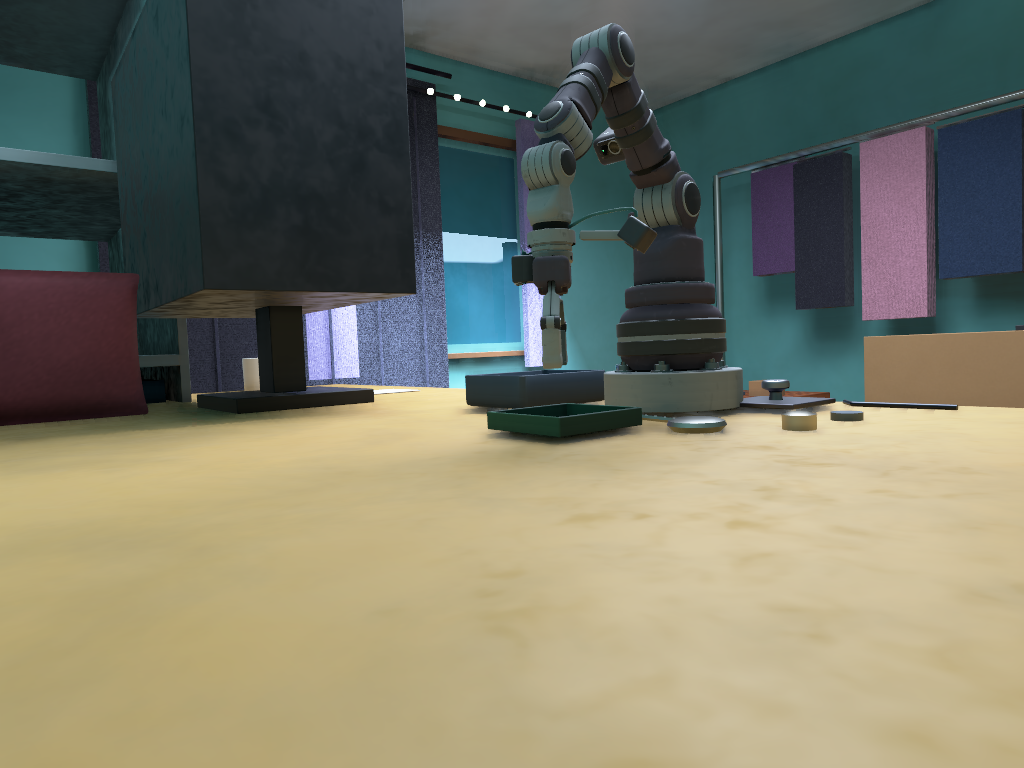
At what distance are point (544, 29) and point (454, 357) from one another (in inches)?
69.92

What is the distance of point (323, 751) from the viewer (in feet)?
0.478

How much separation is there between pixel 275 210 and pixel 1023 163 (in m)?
3.226

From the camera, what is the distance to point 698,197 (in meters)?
0.829

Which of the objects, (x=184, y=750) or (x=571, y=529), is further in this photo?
(x=571, y=529)

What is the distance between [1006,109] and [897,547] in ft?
11.629

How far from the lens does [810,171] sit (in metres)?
3.589

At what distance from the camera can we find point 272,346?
120.7 cm

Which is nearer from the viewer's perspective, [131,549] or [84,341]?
[131,549]

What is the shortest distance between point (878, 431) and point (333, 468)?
0.463m

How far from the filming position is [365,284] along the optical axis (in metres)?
1.034

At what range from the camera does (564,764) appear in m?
0.138

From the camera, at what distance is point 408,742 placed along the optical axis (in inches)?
5.82

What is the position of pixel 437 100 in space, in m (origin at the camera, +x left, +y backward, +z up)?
(0.413, -3.770, 1.570)

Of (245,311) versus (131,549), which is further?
(245,311)

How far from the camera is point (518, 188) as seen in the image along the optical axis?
4.017 m

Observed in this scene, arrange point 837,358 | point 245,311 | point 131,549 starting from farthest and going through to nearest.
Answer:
point 837,358, point 245,311, point 131,549

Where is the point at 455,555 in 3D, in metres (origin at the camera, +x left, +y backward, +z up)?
(0.023, -0.282, -0.071)

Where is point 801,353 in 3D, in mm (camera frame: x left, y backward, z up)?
(-1718, -4040, 181)

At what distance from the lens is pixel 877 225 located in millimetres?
3340

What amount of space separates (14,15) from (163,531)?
202.0 centimetres

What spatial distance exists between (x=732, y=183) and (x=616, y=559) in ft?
14.746

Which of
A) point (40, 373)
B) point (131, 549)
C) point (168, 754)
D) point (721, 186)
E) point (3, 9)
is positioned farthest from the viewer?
point (721, 186)
